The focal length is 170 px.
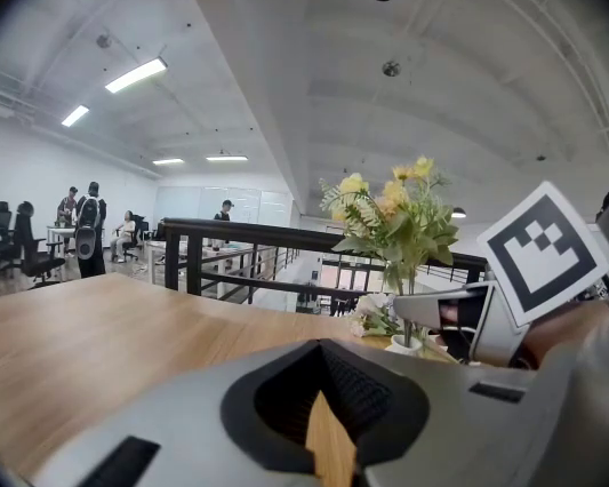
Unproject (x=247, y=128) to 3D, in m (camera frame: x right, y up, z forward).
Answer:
(-1.372, 2.768, 3.676)

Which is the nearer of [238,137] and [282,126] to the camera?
[282,126]

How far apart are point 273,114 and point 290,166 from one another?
123.0cm

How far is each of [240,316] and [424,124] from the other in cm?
400.3

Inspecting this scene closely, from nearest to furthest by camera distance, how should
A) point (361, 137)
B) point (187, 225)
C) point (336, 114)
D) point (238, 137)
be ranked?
point (187, 225) < point (336, 114) < point (361, 137) < point (238, 137)

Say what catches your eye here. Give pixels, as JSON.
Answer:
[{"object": "flowers", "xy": [393, 213]}]

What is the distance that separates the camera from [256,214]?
177.97 inches

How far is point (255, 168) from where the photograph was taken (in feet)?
14.964

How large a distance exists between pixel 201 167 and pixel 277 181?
7.770 ft

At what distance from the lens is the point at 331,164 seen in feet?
15.764

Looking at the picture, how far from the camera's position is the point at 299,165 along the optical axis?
347.5 cm

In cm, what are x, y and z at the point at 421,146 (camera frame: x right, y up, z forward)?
(257.8, 221.9, 317.8)

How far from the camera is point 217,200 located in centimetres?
452.3

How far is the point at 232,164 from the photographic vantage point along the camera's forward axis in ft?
14.923

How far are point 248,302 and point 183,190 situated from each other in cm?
467.4

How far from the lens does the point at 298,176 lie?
11.984ft

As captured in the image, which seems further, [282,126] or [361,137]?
[361,137]

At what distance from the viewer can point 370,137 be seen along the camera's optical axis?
3.374 m
